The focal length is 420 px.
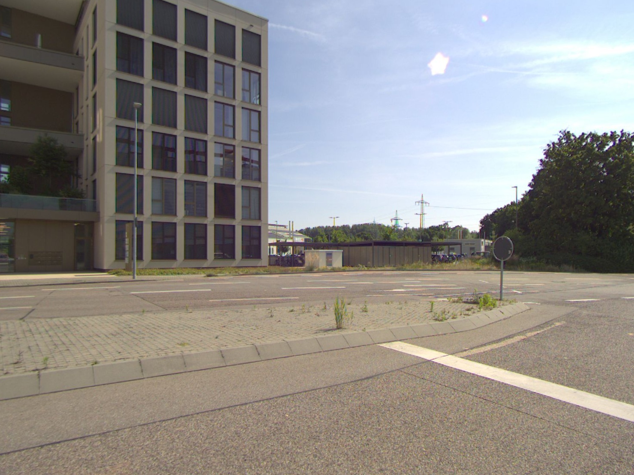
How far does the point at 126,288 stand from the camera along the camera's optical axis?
580 inches

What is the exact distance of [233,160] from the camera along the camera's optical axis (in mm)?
38291

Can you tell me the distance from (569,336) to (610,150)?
45.9 metres

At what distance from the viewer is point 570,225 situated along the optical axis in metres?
46.5

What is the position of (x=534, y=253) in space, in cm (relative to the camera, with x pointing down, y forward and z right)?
(156, 4278, 2169)

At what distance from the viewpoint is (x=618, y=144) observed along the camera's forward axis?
44.4m

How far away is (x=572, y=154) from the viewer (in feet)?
146

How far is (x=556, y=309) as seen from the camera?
399 inches

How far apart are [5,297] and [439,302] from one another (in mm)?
12045

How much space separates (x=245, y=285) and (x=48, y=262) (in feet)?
80.3

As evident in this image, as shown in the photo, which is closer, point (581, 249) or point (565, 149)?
point (581, 249)

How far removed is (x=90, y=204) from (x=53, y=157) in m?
4.74

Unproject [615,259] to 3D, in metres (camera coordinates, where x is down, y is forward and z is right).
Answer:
(2.04, 40.51, 28.01)

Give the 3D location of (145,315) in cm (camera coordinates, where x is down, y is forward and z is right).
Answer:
(135, 750, -311)

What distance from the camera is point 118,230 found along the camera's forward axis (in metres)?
32.4

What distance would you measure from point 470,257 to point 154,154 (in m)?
32.8

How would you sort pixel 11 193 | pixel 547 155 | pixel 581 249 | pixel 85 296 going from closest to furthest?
pixel 85 296
pixel 11 193
pixel 581 249
pixel 547 155

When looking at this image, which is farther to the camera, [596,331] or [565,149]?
[565,149]

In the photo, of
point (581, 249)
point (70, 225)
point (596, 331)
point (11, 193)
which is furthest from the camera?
point (581, 249)

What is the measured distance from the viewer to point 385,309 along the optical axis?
27.3ft

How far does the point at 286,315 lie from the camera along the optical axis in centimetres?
765

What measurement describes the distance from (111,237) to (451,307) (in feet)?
96.3

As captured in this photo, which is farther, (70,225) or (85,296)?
(70,225)
